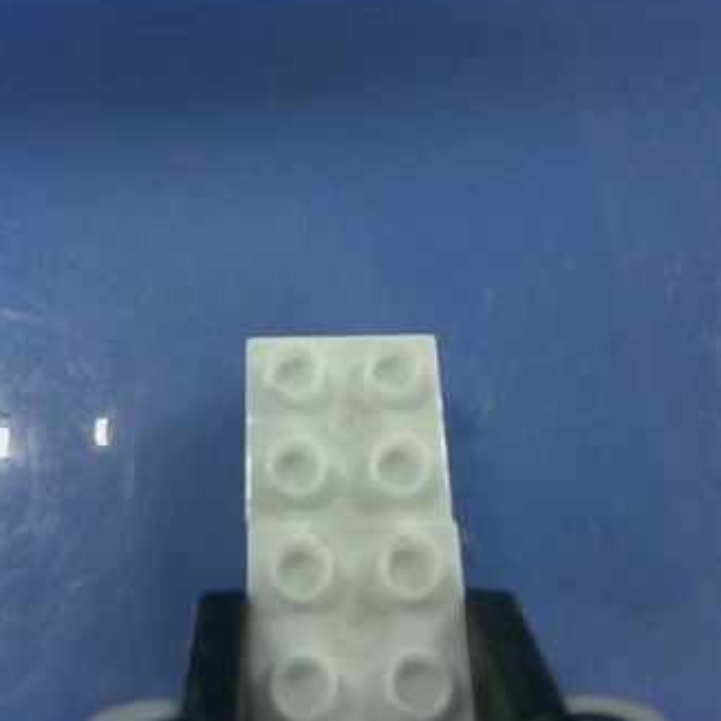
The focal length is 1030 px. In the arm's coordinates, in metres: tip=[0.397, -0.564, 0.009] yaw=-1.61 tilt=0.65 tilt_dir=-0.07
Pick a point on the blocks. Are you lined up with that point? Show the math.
Blocks: at (349, 464)
Going straight down, the gripper lands at: (355, 655)
Error right in the picture ≈ 0.000 m
Error up in the picture ≈ 0.026 m
Picture right, in the arm's axes = (cos(yaw), sin(yaw)) = (cos(-1.61), sin(-1.61)) = (-0.039, -0.999)
Picture up, in the arm's axes = (-sin(yaw), cos(yaw)) = (0.999, -0.039)
Move = error right × picture right + error up × picture up = 0.000 × (-0.039, -0.999) + 0.026 × (0.999, -0.039) = (0.026, -0.001) m
New position = tip + move = (0.397, -0.564) + (0.026, -0.001) = (0.423, -0.565) m
Length of the move = √(0.026² + (-0.001)²) = 0.026 m
Lined up (within 0.02 m)? 0.026 ≥ 0.02, so no
